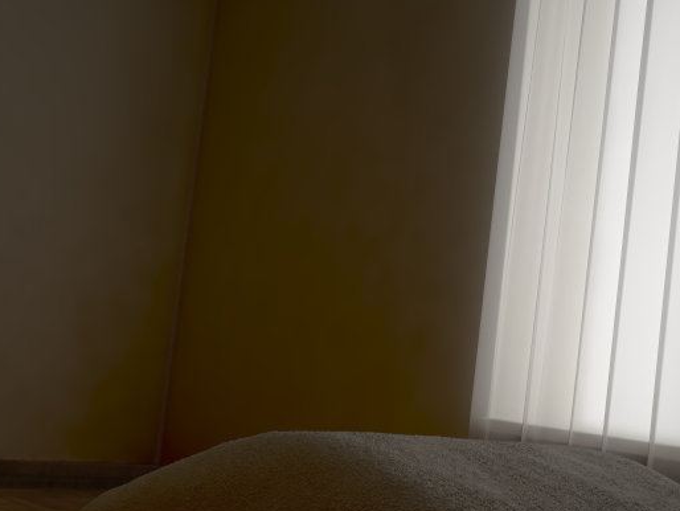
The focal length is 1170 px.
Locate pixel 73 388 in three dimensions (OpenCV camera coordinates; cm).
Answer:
(-102, 51, 447)

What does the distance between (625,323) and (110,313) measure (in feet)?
7.27

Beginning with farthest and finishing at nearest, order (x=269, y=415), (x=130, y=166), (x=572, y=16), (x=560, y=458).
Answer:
1. (x=130, y=166)
2. (x=269, y=415)
3. (x=572, y=16)
4. (x=560, y=458)

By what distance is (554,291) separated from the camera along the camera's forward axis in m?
3.28

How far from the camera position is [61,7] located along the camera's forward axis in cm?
442

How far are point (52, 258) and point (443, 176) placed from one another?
5.15ft

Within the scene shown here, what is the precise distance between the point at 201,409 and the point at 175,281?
559 mm

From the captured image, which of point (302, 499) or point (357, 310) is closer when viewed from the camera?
point (302, 499)

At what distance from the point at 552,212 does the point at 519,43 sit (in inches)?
22.1

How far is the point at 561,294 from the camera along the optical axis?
3.28m

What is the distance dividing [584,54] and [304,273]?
1379 millimetres

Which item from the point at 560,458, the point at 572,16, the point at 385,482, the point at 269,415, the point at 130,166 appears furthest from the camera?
the point at 130,166

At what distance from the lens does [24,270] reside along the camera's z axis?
170 inches

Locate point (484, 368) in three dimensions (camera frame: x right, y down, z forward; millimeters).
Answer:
(428, 335, 3472)

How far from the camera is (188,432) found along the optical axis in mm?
4616

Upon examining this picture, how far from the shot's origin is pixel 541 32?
11.4ft

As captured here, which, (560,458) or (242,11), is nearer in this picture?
(560,458)

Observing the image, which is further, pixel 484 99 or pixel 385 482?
pixel 484 99

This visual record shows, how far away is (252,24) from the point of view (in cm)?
470

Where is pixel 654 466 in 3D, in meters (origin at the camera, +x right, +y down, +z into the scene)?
(0.80, 0.53, 2.98)

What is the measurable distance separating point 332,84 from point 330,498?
10.5 feet

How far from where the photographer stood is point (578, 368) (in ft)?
10.5

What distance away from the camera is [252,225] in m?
4.51
